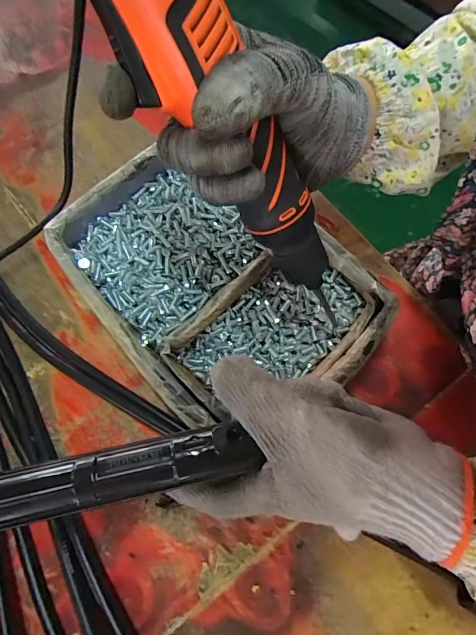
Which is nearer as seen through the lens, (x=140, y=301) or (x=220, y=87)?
(x=220, y=87)

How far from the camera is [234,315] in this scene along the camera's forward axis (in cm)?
31.3

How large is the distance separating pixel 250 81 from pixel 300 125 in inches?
1.57

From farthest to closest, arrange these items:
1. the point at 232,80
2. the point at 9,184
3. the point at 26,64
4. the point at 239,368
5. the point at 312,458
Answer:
the point at 26,64 > the point at 9,184 > the point at 239,368 > the point at 312,458 > the point at 232,80

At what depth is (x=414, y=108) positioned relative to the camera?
21.7 cm

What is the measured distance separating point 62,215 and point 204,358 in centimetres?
16.7

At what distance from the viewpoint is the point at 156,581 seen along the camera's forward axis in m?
0.287

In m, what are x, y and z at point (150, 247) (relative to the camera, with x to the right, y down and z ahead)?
(-0.073, -0.059, 0.324)

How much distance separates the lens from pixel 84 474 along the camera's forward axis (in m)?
0.214

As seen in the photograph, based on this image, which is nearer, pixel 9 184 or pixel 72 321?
pixel 72 321

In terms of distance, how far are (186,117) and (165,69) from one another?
2.1 cm

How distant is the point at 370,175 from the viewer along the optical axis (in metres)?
0.248

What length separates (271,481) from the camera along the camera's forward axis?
0.204 metres

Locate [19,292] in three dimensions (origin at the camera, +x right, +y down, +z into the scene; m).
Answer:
(-0.210, -0.024, 0.376)

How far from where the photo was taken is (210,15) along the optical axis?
0.144m

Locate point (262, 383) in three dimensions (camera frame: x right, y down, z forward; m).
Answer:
(0.014, 0.036, 0.207)

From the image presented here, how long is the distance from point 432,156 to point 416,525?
21.0cm

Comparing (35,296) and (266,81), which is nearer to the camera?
(266,81)

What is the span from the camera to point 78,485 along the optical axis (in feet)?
0.694

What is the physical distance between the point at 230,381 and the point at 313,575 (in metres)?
0.177

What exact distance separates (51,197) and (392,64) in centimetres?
34.8

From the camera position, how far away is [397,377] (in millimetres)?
317

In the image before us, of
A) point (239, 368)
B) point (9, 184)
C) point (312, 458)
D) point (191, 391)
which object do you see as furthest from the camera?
point (9, 184)
